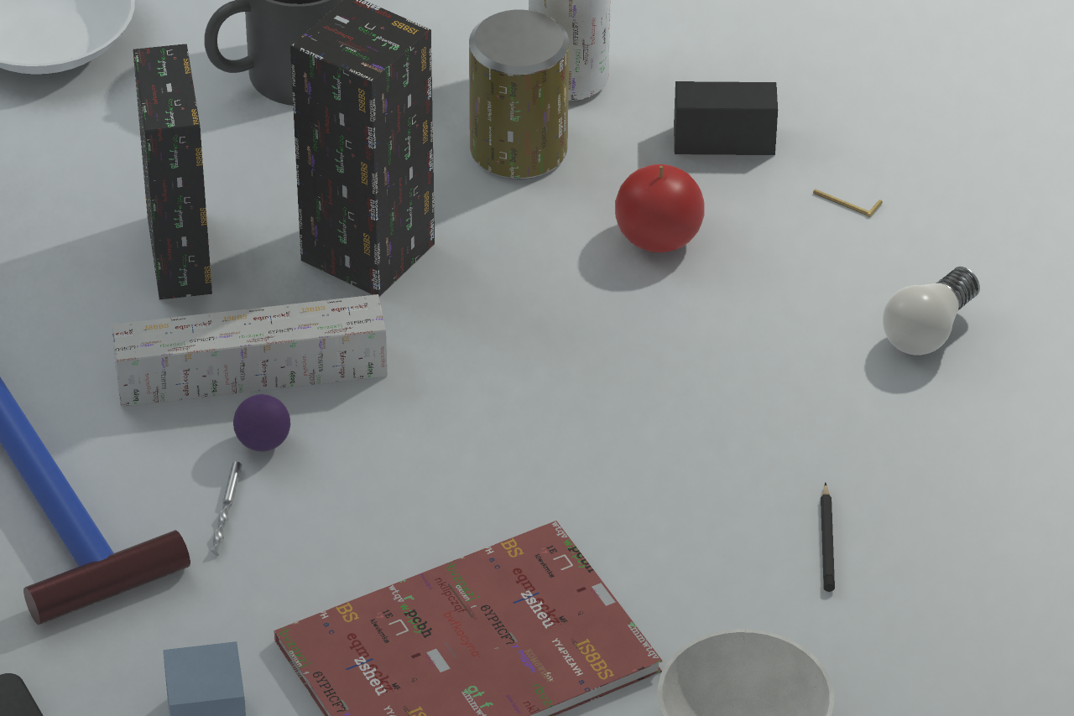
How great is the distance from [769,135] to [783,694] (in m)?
0.550

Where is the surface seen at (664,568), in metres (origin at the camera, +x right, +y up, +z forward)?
(0.086, -0.142, 2.624)

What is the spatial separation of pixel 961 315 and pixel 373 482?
45.3 centimetres

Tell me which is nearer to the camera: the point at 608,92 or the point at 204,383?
the point at 204,383

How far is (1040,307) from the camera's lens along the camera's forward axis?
2.813 meters

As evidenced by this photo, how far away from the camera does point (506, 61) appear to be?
2.839 metres

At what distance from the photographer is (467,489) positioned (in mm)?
2677

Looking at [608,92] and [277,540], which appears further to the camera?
[608,92]

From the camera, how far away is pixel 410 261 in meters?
2.835

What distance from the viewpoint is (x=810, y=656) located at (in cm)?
251.0

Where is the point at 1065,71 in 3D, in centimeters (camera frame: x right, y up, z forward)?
(41.0, 22.2, 300.6)

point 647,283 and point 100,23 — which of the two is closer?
point 647,283

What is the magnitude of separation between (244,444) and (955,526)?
493 mm

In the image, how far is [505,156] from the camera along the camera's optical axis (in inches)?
113.85

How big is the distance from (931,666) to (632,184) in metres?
0.463

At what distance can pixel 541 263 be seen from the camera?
2844 millimetres

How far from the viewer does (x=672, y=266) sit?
9.326 ft
